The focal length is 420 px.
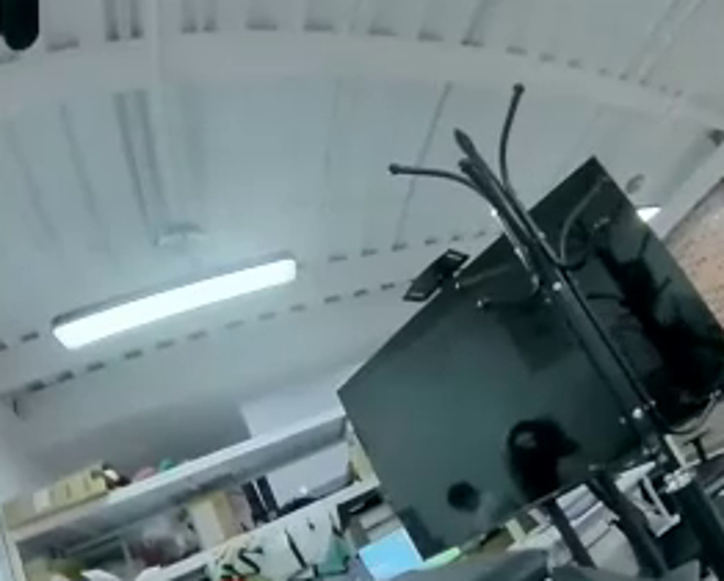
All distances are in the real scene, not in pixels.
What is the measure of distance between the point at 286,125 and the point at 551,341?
170.4cm

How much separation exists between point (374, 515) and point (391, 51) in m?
2.311

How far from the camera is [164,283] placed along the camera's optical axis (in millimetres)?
2064

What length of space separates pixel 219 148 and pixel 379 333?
187.9cm

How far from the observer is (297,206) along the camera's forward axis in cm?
258.2

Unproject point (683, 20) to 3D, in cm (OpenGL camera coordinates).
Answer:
(187.9, 190.5, -196.8)

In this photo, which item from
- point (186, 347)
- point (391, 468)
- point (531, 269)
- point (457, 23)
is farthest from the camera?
point (186, 347)

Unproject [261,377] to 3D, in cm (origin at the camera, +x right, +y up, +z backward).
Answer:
(-74.0, -60.7, -316.3)

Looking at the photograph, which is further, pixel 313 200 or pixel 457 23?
pixel 313 200

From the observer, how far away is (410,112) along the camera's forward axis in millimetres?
2254

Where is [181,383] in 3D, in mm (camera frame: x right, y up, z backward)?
(-1272, -599, -3016)

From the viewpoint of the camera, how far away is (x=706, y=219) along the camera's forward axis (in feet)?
10.890

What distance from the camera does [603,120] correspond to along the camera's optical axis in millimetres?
2642

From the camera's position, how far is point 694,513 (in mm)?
415

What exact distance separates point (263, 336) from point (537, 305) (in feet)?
8.448

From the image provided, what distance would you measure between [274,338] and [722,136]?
4.588 m

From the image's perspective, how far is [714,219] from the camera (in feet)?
10.548

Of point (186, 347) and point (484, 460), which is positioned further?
point (186, 347)

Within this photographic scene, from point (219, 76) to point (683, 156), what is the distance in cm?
404.9

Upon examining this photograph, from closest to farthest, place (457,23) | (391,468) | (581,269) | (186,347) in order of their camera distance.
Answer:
(581,269)
(391,468)
(457,23)
(186,347)

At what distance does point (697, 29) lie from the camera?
2024 mm

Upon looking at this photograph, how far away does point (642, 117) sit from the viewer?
269.6cm

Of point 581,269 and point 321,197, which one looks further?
point 321,197
